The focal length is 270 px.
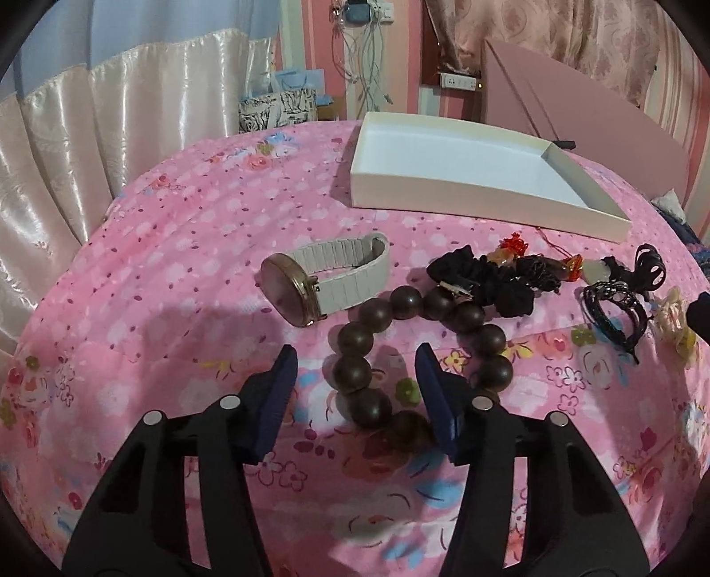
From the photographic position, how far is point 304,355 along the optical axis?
0.139 meters

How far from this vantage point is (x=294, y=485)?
0.092 m

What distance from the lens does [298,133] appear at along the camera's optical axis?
0.364 m

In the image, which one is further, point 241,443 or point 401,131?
point 401,131

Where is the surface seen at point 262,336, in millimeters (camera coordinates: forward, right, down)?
(148, -52, 30)

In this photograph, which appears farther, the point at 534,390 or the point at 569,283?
the point at 569,283

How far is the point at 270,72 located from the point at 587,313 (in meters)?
1.163

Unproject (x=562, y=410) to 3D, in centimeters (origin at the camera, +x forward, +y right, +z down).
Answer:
(10.4, 11.4, 6.9)

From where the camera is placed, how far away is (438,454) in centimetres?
10.1

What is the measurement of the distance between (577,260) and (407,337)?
15.2 centimetres

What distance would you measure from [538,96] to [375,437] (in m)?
1.230

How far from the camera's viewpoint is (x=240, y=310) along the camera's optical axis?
159 millimetres

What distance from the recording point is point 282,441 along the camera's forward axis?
10.7 cm

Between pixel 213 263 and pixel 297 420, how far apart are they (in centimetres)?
13.1

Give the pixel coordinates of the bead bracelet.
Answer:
[356, 339]

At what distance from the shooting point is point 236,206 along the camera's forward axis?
0.235 meters

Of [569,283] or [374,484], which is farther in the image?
[569,283]

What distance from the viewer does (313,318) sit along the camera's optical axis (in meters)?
0.142
